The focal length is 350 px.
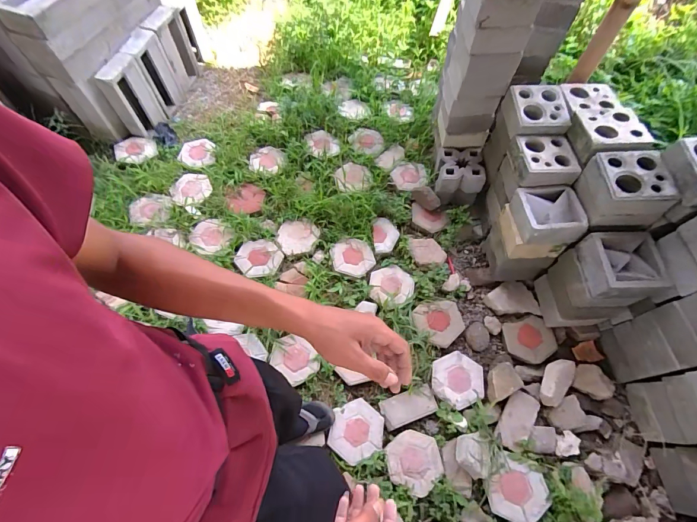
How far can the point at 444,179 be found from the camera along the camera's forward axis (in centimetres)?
162.4

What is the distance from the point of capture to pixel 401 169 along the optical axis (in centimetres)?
184.8

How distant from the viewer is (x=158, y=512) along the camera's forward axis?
28.0cm

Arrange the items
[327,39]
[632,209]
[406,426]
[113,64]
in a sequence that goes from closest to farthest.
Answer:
[632,209] < [406,426] < [113,64] < [327,39]

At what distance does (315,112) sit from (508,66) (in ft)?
3.181

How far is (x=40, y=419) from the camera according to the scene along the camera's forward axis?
0.186 meters

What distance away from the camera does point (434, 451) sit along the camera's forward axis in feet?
4.194

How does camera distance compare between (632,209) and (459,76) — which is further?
(459,76)

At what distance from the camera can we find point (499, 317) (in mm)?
1478

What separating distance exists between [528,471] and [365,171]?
144.9cm

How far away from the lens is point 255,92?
2.026 meters

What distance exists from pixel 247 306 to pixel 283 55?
2167 mm

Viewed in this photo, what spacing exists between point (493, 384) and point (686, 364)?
583 mm

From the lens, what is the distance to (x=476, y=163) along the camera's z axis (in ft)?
5.374

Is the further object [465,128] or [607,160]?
[465,128]

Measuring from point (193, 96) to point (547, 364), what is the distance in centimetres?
227.3

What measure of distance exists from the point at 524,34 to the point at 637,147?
553 millimetres

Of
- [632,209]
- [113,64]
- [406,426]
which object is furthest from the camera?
[113,64]

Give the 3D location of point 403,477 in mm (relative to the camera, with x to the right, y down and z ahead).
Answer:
(193, 761, 1227)

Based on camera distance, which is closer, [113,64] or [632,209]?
[632,209]

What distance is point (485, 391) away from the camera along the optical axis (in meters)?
1.355

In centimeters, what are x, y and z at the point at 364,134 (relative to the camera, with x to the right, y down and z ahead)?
(8.8, -69.2, 188.7)

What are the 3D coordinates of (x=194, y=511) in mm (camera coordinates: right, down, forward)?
(-146, 238, 334)
